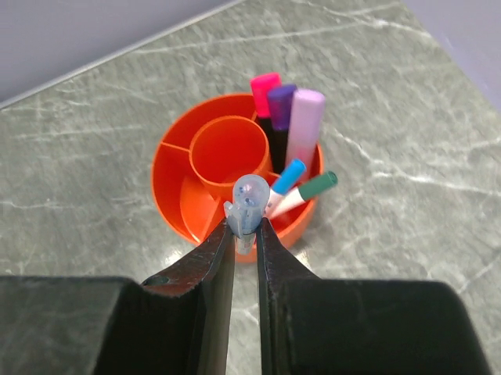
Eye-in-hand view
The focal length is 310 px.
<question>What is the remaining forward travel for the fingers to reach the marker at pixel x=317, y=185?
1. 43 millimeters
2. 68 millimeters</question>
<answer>2</answer>
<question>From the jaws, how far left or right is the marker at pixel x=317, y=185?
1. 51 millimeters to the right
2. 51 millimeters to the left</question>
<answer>1</answer>
